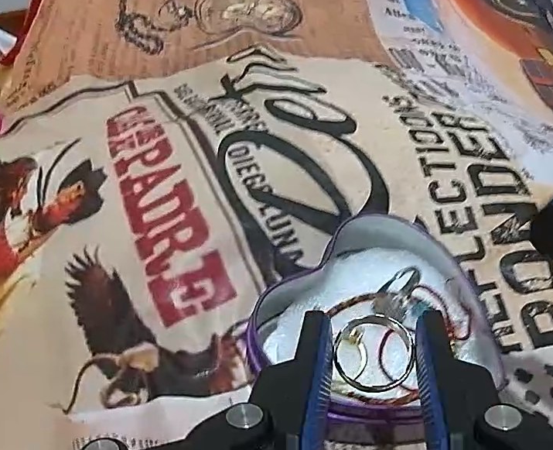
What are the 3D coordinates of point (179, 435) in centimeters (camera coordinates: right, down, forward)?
(-4.2, 8.4, 17.6)

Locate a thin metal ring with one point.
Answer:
(373,357)

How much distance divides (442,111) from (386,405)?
24.0 cm

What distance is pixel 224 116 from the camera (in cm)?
29.6

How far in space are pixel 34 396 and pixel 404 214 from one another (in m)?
0.220

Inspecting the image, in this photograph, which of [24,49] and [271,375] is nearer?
[271,375]

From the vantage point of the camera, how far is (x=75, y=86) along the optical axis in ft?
1.336

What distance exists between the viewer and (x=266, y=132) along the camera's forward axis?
280 mm

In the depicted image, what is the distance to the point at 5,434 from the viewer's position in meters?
0.207

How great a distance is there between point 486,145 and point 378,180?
0.093m

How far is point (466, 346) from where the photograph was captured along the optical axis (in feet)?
0.597

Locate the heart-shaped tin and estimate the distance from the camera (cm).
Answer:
[298,290], 19.3 cm

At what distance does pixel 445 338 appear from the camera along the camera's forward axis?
10.3cm

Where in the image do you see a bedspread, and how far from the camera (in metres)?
(143,173), 0.266 metres

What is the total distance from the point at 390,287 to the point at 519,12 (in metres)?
0.640

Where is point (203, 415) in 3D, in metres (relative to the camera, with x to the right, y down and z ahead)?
(-0.032, 0.077, 0.182)

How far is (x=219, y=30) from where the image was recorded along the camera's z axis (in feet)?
1.627

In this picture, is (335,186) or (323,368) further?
(335,186)

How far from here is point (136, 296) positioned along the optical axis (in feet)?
0.702

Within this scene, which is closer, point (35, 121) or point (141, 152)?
point (141, 152)
